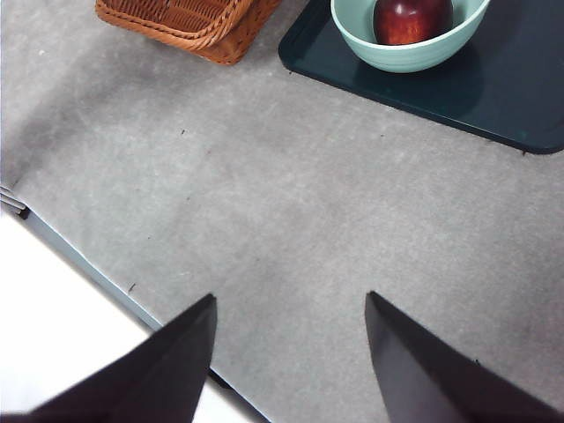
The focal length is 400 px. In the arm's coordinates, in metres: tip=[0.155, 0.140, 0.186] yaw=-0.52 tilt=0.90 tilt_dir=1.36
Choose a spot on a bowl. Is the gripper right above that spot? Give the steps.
Bowl: at (353, 15)
Where the gripper would land: (379, 363)
Offset right in the image ≈ 0.014 m (measured in the arm's xy plane; from this camera angle, the point appears left of the landing spot)
Offset up in the image ≈ 0.269 m
Image right, in the arm's axes = (cos(yaw), sin(yaw)) = (cos(-0.52), sin(-0.52)) = (0.868, -0.497)
Image up, in the arm's axes = (-sin(yaw), cos(yaw)) = (0.497, 0.868)
Move = offset right · image right + offset up · image up = 0.014 · (0.868, -0.497) + 0.269 · (0.497, 0.868) = (0.146, 0.227) m
Goal = tip + move = (0.155, 0.140) + (0.146, 0.227) = (0.301, 0.367) m
Length of the move = √(0.146² + 0.227²) = 0.270 m
Lined up (within 0.02 m)? 0.270 ≥ 0.02, so no
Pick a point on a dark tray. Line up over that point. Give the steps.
Dark tray: at (498, 90)
Where the gripper would land: (379, 363)
Offset right in the image ≈ 0.112 m
Offset up in the image ≈ 0.194 m
Image right, in the arm's axes = (cos(yaw), sin(yaw)) = (cos(-0.52), sin(-0.52)) = (0.868, -0.497)
Image up, in the arm's axes = (-sin(yaw), cos(yaw)) = (0.497, 0.868)
Move = offset right · image right + offset up · image up = 0.112 · (0.868, -0.497) + 0.194 · (0.497, 0.868) = (0.194, 0.113) m
Goal = tip + move = (0.155, 0.140) + (0.194, 0.113) = (0.349, 0.253) m
Length of the move = √(0.194² + 0.113²) = 0.225 m
Already lined up (within 0.02 m)? 0.225 ≥ 0.02, so no
